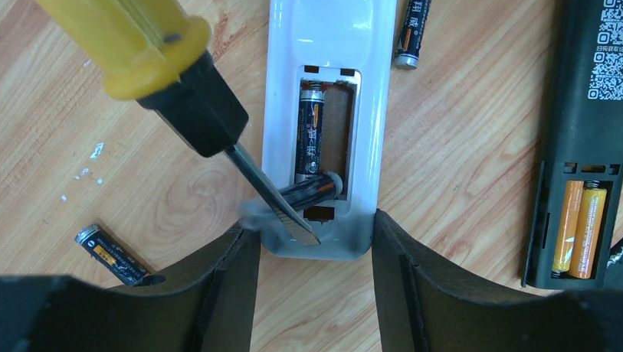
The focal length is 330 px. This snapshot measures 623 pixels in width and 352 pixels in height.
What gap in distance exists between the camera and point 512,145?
0.15 meters

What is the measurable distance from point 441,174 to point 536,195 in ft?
0.14

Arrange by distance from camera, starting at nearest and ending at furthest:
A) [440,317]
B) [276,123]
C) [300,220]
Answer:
[440,317], [300,220], [276,123]

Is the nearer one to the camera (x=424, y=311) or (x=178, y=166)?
(x=424, y=311)

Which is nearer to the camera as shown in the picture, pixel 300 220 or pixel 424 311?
pixel 424 311

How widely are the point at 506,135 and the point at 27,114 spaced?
21.3cm

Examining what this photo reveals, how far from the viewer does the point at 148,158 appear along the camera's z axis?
0.488ft

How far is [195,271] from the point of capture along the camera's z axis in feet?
0.27

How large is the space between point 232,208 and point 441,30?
0.12 m

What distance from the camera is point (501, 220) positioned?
0.510ft

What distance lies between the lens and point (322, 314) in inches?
6.35

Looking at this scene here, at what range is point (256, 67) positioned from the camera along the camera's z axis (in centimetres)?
14.4

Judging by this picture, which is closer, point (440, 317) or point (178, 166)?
point (440, 317)

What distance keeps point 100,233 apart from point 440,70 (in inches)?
6.59

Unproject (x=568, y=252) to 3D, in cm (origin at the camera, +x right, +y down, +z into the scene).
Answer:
(11.7, 3.5, 14.6)

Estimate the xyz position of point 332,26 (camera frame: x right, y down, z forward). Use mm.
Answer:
(8, -57, 126)

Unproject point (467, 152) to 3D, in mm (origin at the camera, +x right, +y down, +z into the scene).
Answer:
(72, -11, 150)

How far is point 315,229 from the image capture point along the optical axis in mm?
136

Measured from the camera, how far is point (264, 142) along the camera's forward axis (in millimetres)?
132

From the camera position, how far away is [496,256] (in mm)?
158

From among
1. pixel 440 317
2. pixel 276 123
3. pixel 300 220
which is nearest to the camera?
pixel 440 317

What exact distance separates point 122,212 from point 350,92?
0.12 meters

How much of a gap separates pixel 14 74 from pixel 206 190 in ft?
0.30
